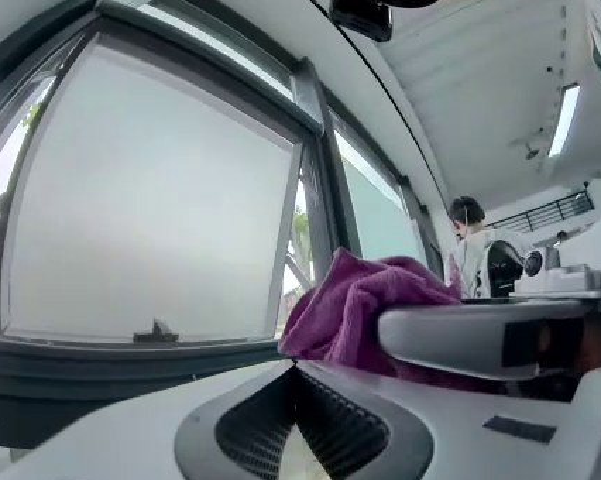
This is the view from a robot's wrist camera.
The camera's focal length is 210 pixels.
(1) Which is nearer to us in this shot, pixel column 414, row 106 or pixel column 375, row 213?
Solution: The closer one is pixel column 375, row 213.
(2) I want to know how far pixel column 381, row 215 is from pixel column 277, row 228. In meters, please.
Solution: The distance is about 0.808 m.
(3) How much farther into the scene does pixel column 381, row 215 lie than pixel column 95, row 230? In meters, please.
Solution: 0.931 m.
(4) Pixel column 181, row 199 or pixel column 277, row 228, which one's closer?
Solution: Pixel column 181, row 199, I think.
